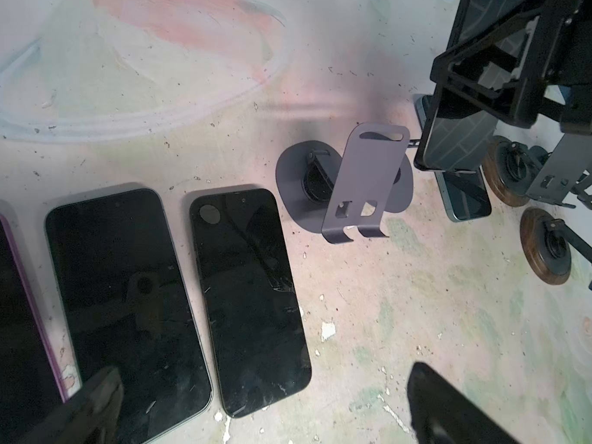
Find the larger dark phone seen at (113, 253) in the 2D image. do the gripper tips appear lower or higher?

Lower.

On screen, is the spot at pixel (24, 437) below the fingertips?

Yes.

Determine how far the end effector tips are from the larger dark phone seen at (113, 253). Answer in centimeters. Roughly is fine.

14 cm.

